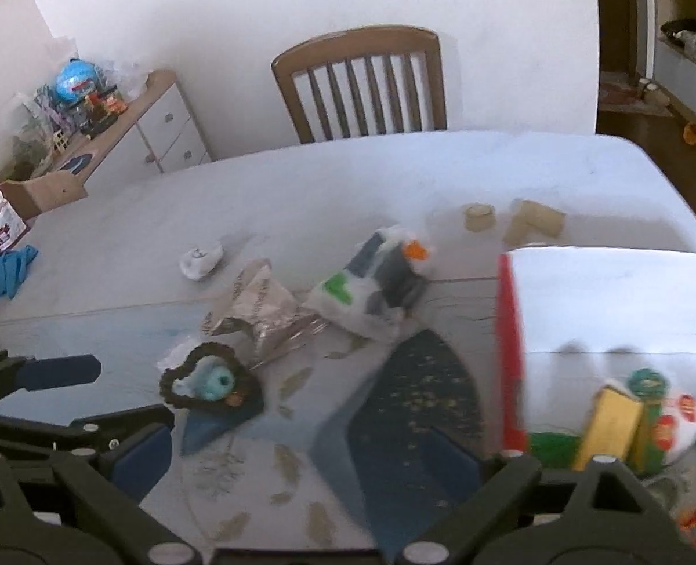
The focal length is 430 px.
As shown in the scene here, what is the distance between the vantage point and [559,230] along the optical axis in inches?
15.84

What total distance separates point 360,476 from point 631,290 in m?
0.235

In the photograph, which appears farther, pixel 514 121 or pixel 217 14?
pixel 514 121

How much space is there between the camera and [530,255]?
0.255m

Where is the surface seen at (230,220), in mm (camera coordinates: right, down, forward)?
(-149, -82, 538)

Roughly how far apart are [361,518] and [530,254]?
20.6 cm

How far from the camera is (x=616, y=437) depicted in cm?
22.3

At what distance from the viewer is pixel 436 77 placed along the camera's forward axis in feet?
3.458

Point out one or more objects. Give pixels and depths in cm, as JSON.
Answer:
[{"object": "white pack", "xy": [368, 288], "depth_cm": 34.5}, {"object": "white bench", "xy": [368, 178], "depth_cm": 53.6}, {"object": "blue mat", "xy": [420, 398], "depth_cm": 31.9}, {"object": "teal toy", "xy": [211, 383], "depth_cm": 32.7}, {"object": "paper wad", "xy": [200, 262], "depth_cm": 45.3}]

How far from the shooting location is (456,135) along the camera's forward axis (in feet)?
1.877

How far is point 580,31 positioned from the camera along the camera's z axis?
3.177ft

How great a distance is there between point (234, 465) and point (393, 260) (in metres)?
0.212

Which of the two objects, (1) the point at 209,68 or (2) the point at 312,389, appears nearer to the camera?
(2) the point at 312,389

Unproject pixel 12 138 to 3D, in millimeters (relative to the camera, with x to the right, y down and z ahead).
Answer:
(-816, -395, 797)

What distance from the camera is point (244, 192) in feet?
1.895

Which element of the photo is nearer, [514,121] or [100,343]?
[100,343]

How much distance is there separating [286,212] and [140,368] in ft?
0.822

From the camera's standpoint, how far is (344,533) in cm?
25.6
